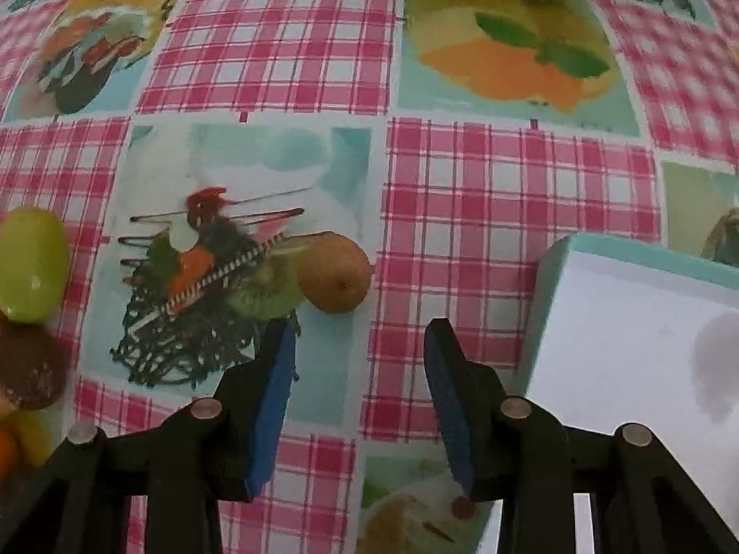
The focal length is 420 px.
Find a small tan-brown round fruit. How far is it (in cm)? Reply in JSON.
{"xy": [332, 270], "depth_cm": 13.5}
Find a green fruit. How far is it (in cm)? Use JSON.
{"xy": [29, 254], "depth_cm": 12.9}
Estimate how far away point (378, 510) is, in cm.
12.1
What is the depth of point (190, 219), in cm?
16.2
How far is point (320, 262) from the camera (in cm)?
13.8
